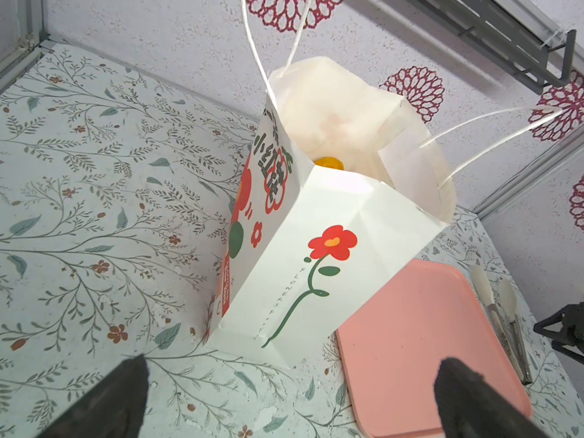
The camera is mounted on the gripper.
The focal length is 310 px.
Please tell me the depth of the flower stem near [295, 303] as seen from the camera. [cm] 30.4 cm
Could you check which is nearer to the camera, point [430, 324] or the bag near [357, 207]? The bag near [357, 207]
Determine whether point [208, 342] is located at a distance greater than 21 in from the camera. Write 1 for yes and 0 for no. 0
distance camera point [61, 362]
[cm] 29.7 cm
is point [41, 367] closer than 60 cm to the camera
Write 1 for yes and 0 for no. 1
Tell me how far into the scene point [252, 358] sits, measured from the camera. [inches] 14.9 in
